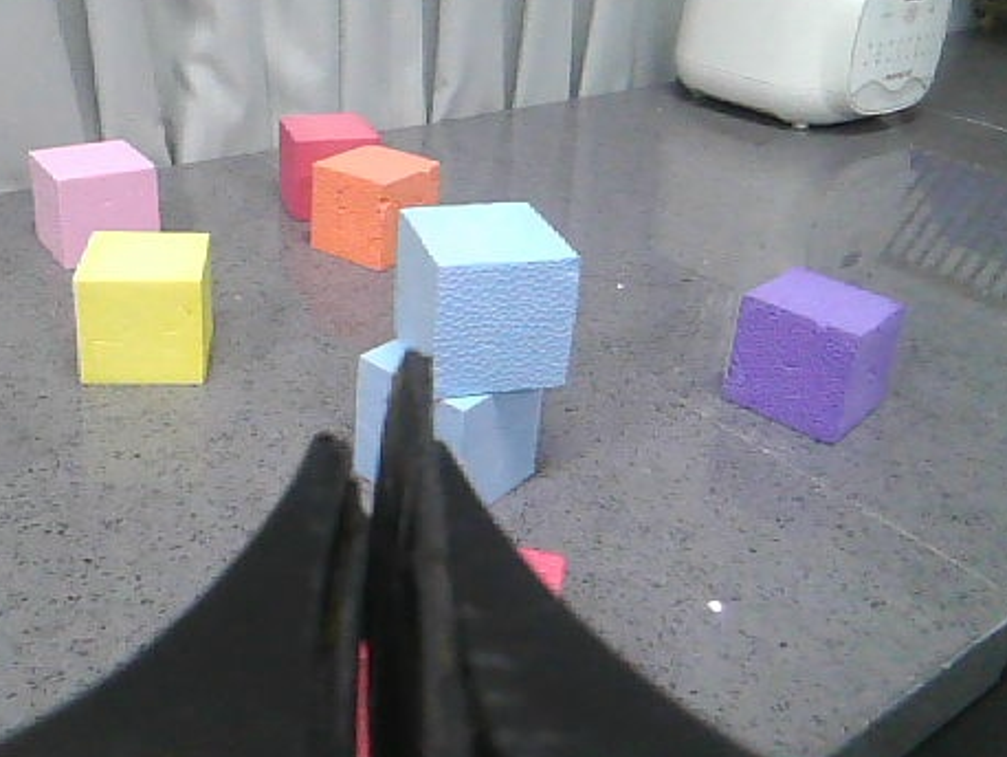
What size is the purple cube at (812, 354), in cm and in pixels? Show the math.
Actual span ~ 8.1 cm
Endpoints: (737, 328), (889, 381)
Span in the image = sqrt((889 - 737)**2 + (381 - 328)**2) = 161 px
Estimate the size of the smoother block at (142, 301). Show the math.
Actual span ~ 7.9 cm
Endpoints: (142, 232), (142, 381)
Span in the image = 381 - 232 = 149 px
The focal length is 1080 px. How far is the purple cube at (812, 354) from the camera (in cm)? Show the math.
Distance from the camera = focal length * actual span / span in the image = 1080 * 8.1 / 161 = 54.3 cm
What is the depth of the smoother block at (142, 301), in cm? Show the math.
Distance from the camera = focal length * actual span / span in the image = 1080 * 7.9 / 149 = 57.3 cm
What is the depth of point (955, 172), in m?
0.928
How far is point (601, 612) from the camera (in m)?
0.415
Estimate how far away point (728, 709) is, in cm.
37.5
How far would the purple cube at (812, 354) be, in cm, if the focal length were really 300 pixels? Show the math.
Distance from the camera = focal length * actual span / span in the image = 300 * 8.1 / 161 = 15.1 cm
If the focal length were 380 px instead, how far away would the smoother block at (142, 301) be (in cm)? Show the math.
Distance from the camera = focal length * actual span / span in the image = 380 * 7.9 / 149 = 20.1 cm
